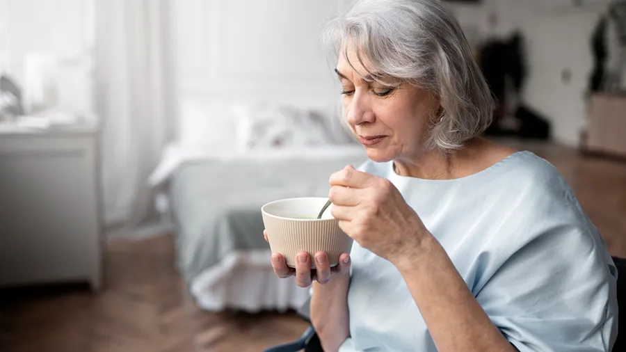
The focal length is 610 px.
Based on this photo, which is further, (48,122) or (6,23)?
(6,23)

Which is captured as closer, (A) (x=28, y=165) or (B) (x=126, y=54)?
(A) (x=28, y=165)

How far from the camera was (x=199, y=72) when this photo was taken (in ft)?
14.1

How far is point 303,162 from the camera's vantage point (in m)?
3.46

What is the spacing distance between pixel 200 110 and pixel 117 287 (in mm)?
1488

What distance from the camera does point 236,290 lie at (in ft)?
8.66

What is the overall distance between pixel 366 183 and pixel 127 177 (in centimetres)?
359

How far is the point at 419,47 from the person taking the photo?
35.7 inches

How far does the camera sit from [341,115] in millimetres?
1229

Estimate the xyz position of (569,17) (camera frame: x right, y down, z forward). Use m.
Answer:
(3.46, -2.13, 8.30)

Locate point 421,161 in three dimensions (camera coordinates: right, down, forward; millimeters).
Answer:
(187, -26, 1063)

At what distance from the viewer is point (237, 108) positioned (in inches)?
164

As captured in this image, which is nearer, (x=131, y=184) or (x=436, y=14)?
(x=436, y=14)

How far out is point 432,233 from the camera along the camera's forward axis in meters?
1.00

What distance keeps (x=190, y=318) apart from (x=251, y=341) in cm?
36

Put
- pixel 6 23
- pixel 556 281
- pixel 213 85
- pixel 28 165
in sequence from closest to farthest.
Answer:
pixel 556 281 < pixel 28 165 < pixel 6 23 < pixel 213 85

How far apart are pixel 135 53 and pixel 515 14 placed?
6.81m

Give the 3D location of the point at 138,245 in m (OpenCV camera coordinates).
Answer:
(-1.09, 0.44, 3.84)

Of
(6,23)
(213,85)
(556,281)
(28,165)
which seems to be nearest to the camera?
(556,281)

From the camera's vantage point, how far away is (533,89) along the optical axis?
9133 mm

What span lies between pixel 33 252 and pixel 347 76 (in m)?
2.45

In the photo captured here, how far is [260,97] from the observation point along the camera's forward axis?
14.5 ft

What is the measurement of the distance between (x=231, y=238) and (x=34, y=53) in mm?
2030
